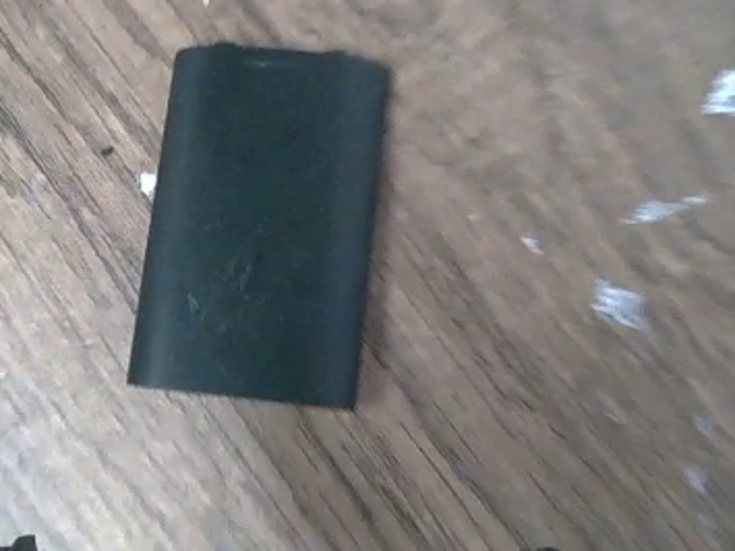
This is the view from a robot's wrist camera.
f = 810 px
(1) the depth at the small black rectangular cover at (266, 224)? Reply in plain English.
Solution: 139 millimetres from the camera.
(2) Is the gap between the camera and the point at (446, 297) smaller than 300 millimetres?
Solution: yep
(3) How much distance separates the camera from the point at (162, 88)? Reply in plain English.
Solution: The depth is 149 millimetres.
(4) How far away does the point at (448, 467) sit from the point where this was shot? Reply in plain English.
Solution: The point at (448, 467) sits about 143 millimetres away.
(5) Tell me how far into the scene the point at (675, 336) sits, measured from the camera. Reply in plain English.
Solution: About 146 millimetres.
